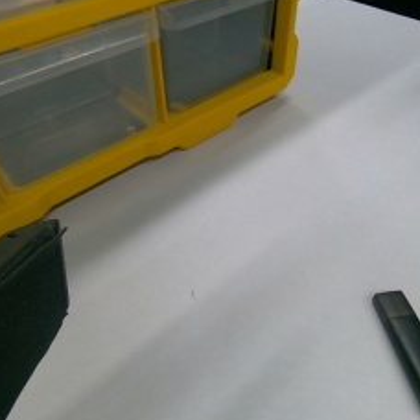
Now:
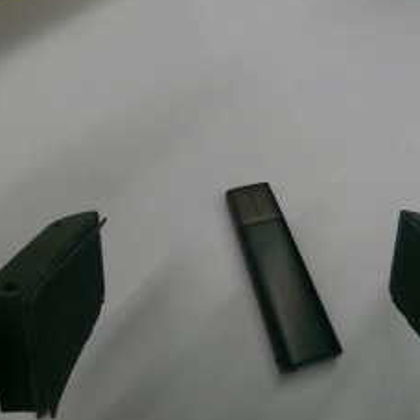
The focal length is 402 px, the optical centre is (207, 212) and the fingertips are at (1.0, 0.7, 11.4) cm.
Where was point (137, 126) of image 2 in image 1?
[304, 244]
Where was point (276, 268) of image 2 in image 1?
[415, 348]
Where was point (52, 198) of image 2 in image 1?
[257, 289]
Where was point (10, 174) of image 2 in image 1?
[226, 270]
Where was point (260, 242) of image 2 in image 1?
[402, 330]
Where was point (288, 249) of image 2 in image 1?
out of view
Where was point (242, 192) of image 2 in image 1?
[385, 296]
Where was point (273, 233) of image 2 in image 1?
[410, 325]
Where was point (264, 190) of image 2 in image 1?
[400, 296]
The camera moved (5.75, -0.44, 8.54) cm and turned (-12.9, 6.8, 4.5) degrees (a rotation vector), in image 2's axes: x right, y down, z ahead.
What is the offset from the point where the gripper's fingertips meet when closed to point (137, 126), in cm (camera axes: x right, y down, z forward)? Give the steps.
Same point in image 1: (304, 244)
Lens distortion: small
Without the rotation = (304, 244) rotated by (12.9, -6.8, -4.5) degrees = (254, 147)
Shift in x = 254 - 137 = 117 px
Pixels from centre = 254 - 207 = 47 px
Depth = (focal length * move right - pixels from centre * move ahead) / shift = (402 * 5.75 - 47 * 8.54) / 117 = (2311.5 - 401.38) / 117 = 1910.12 / 117 = 16.3 cm
Right of the camera = (x - centre x) * depth / focal length = (137 - 207) * 16.3 / 402 = -2.8 cm
Down from the camera = (y - centre y) * depth / focal length = (126 - 212) * 16.3 / 402 = -3.5 cm
From the fingertips = (right, down, depth) - fingertips = (-2.8, -3.5, 16.3) - (1.0, 0.7, 11.4) = (-3.8, -4.2, 4.9) cm
Between the fingers? no
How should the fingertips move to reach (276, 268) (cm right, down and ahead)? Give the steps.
Same point in image 1: (415, 348)
Lens distortion: small
Without the rotation = (415, 348) rotated by (12.9, -6.8, -4.5) degrees = (356, 235)
Shift in x = 356 - 276 = 80 px
Pixels from centre = 356 - 207 = 149 px
Depth = (focal length * move right - pixels from centre * move ahead) / shift = (402 * 5.75 - 149 * 8.54) / 80 = (2311.5 - 1272.46) / 80 = 1039.04 / 80 = 13.0 cm
Right of the camera = (x - centre x) * depth / focal length = (276 - 207) * 13.0 / 402 = 2.2 cm
Down from the camera = (y - centre y) * depth / focal length = (268 - 212) * 13.0 / 402 = 1.8 cm
From the fingertips = (right, down, depth) - fingertips = (2.2, 1.8, 13.0) - (1.0, 0.7, 11.4) = (1.2, 1.1, 1.6) cm
Between the fingers? maybe
